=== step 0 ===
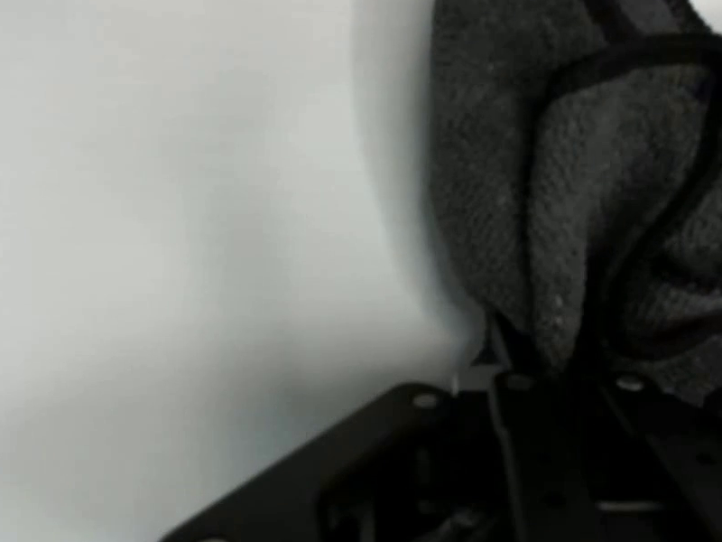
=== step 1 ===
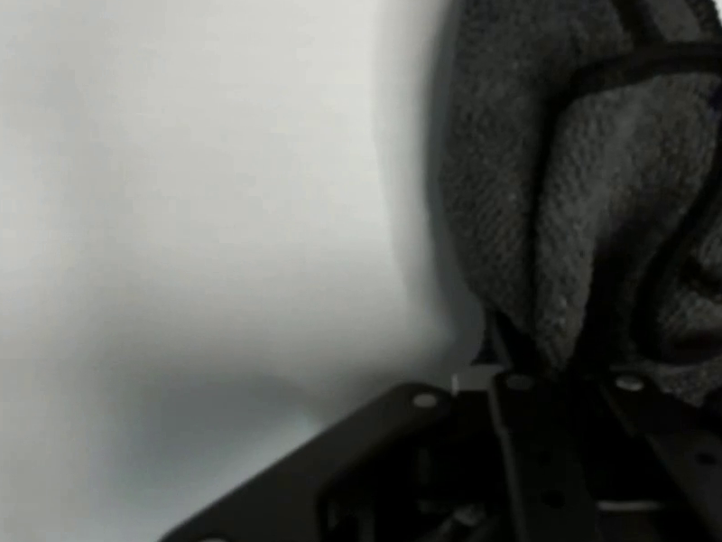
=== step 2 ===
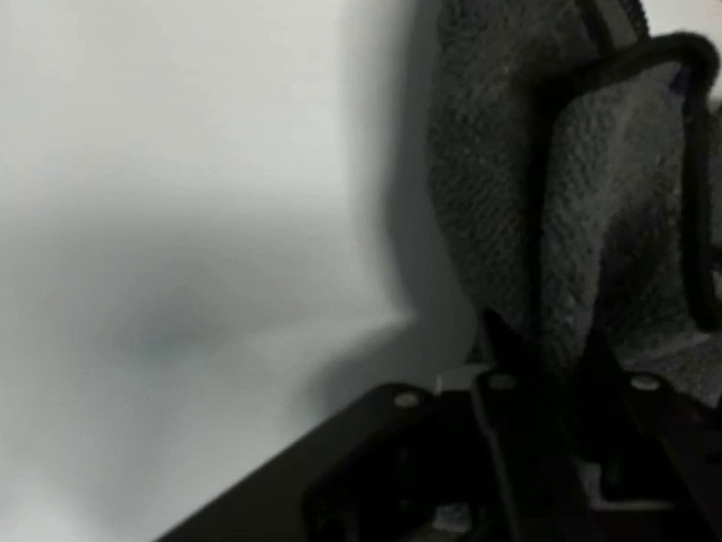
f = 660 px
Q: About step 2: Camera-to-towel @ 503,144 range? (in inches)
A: 6.0
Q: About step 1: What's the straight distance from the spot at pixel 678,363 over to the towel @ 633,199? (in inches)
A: 1.5
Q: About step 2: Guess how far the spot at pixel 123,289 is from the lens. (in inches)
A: 6.7
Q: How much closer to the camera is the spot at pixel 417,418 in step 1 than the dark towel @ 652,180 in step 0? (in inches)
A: 1.0
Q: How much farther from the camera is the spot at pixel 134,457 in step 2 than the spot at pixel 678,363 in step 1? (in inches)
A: 1.2
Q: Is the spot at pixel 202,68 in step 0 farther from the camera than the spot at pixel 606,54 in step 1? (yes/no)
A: yes
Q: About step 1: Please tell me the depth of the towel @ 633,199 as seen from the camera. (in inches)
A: 5.5
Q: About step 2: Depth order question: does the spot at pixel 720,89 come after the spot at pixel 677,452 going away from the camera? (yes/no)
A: yes
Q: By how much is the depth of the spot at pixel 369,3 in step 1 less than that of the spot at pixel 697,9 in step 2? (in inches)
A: 1.3
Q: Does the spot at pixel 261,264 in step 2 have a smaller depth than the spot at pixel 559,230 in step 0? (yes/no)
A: no
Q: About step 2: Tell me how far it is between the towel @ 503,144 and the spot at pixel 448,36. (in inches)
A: 1.2
